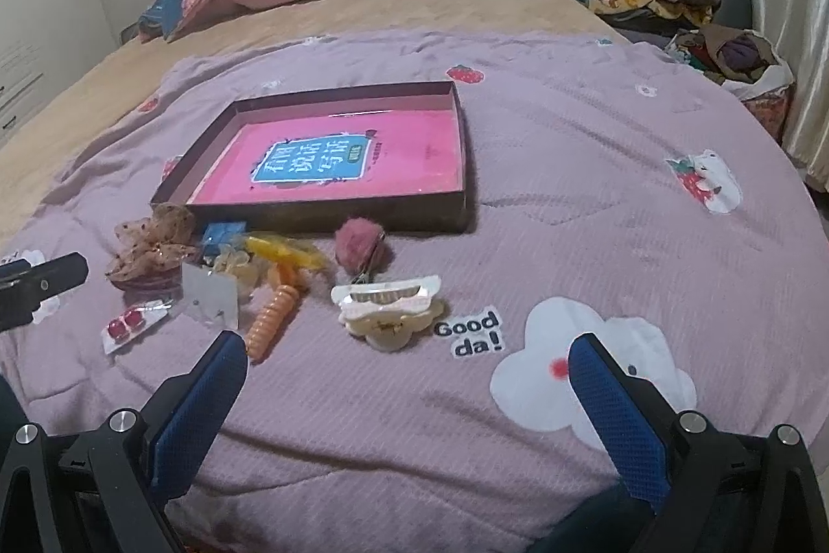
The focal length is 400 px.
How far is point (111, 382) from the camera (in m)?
0.237
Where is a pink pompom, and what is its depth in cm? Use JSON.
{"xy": [358, 241], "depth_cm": 29.4}
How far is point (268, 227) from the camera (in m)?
0.338
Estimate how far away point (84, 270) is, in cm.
17.3
